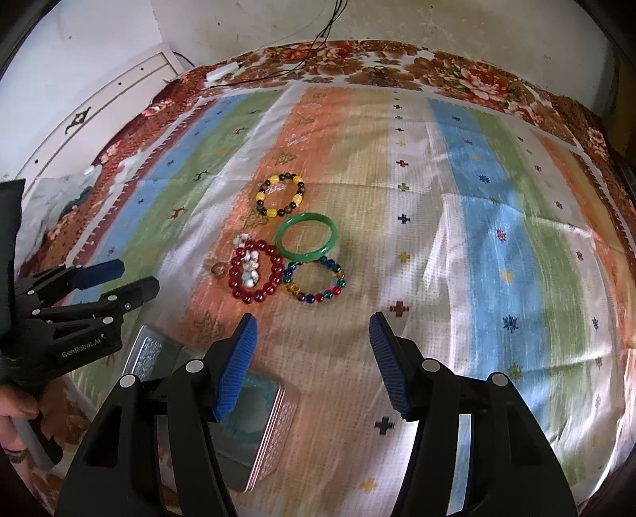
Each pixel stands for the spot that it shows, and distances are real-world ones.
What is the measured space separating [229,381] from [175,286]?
0.24 m

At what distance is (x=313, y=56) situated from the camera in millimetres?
666

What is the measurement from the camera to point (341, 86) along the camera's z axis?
0.55 m

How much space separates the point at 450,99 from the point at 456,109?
0.227ft

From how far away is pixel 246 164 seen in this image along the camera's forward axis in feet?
1.27

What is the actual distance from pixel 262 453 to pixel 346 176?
0.34 meters

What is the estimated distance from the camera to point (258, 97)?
1.827ft

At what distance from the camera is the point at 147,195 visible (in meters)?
0.38

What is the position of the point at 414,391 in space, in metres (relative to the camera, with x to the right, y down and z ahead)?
(0.031, 0.042, 0.065)

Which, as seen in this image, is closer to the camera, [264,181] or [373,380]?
[373,380]

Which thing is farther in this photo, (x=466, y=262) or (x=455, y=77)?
(x=455, y=77)

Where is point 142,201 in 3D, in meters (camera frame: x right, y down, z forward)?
(-0.339, -0.114, 0.377)

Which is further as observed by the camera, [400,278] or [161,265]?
[161,265]

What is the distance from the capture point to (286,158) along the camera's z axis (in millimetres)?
382

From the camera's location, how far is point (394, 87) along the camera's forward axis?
1.737 ft

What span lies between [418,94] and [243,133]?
469 millimetres

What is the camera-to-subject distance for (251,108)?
521 millimetres

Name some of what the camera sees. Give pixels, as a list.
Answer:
- pale turquoise beaded bracelet [254,409]
